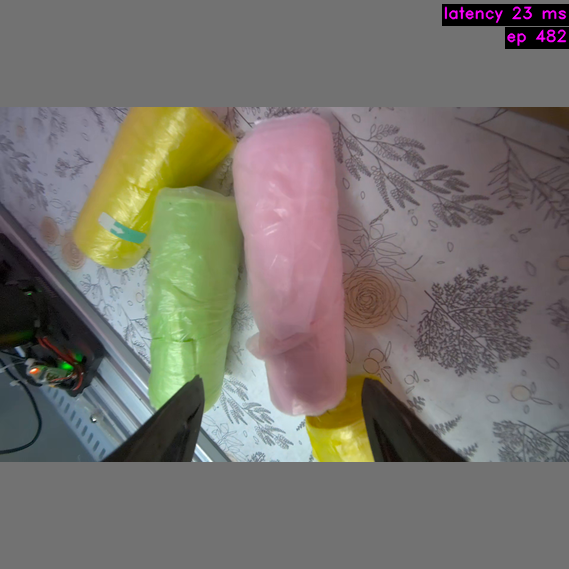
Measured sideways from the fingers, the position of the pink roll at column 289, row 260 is 0.3cm to the right.
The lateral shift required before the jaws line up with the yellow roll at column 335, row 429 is 3.0cm to the right.
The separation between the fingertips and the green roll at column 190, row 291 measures 7.4cm.
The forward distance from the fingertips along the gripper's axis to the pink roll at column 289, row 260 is 2.9cm.
